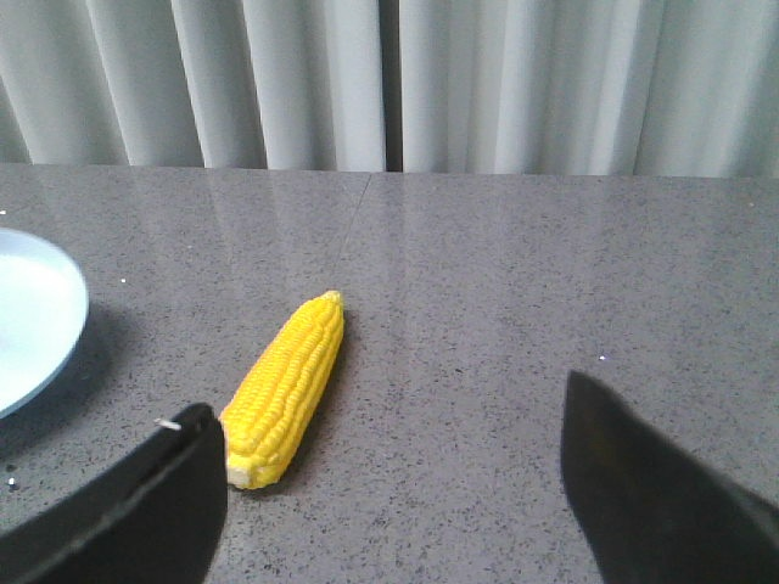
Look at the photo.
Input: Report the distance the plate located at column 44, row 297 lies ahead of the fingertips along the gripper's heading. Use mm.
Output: 320 mm
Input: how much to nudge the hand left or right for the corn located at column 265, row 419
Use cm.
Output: Left 7.3 cm
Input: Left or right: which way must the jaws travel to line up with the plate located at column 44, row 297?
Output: Left
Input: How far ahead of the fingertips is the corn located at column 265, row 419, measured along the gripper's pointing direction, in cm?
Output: 19.4 cm
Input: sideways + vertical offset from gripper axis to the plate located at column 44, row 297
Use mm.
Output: Left 261 mm; down 102 mm
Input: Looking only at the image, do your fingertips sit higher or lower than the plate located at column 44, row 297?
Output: Lower
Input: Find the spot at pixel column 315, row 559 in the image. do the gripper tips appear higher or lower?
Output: Higher
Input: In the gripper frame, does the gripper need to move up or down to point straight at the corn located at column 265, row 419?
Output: Down
